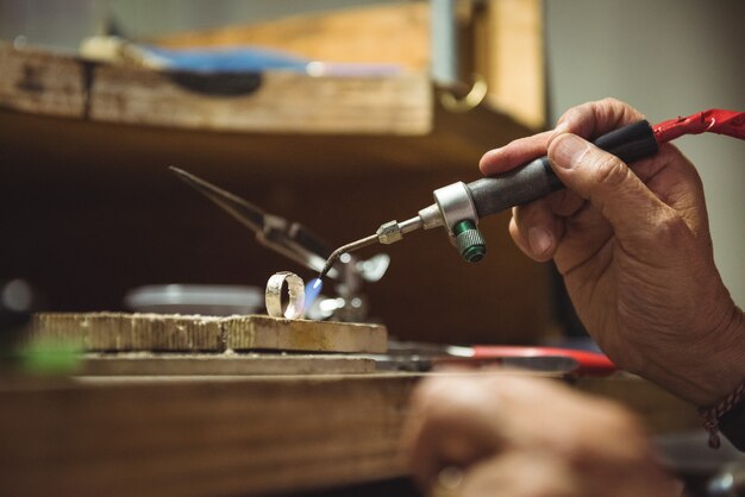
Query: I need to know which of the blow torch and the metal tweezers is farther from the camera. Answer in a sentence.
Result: Comparing how far the blow torch and the metal tweezers are from the camera, the farther is the metal tweezers.
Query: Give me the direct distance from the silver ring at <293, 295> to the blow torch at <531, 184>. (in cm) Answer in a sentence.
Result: The Euclidean distance from the silver ring at <293, 295> to the blow torch at <531, 184> measures 13.9 centimetres.
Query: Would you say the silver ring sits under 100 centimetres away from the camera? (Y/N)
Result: Y.
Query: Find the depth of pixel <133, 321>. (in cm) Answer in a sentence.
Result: Pixel <133, 321> is at a depth of 52.5 centimetres.
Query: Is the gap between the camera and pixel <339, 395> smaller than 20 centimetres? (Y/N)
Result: N.
